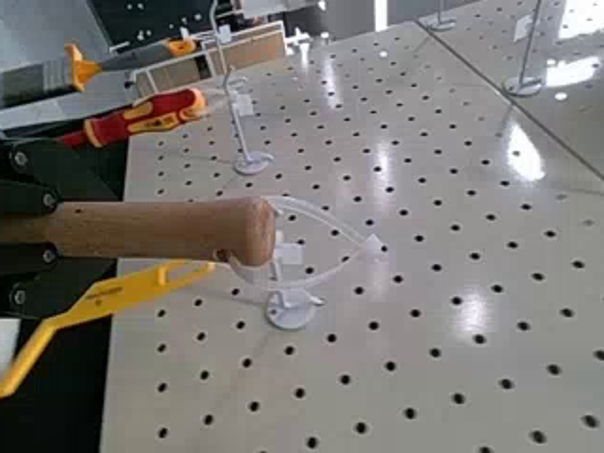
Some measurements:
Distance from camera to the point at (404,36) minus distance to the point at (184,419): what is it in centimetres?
29.3
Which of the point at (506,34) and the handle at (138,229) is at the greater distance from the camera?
point at (506,34)
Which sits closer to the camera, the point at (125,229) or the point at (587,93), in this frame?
point at (125,229)
